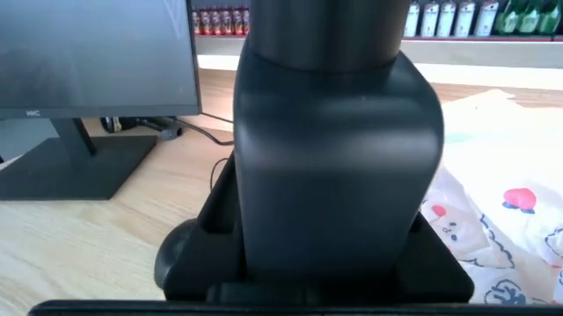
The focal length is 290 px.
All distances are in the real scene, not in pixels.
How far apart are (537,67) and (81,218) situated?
1.882 feet

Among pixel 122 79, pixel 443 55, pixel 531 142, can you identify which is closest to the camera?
pixel 531 142

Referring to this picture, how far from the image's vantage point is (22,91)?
43.8 cm

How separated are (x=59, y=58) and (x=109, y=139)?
0.191 m

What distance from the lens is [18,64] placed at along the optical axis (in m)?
0.423

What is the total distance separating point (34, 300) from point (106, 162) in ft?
0.820

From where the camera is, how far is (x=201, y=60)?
0.415m

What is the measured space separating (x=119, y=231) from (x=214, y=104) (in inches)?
10.82

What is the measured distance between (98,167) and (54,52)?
18.7 centimetres

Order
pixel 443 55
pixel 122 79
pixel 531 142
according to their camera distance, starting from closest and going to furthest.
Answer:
pixel 531 142, pixel 443 55, pixel 122 79

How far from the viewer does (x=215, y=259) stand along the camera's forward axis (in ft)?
0.237

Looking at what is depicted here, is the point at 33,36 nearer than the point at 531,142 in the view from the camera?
No

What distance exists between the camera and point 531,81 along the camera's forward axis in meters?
0.290

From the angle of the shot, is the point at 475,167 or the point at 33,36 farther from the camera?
the point at 33,36

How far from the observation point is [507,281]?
0.280 meters

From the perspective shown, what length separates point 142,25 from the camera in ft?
1.268

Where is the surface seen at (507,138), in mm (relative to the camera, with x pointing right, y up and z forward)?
(199, 17, 250)

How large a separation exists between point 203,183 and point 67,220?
191mm

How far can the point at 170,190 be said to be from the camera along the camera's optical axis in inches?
17.43

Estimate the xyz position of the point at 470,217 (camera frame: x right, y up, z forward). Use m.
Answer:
(0.219, -0.069, 0.329)

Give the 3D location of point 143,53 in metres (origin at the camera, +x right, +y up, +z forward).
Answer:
(-0.189, 0.144, 0.398)

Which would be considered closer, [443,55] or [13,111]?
[443,55]

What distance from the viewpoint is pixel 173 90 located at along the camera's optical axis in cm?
41.0
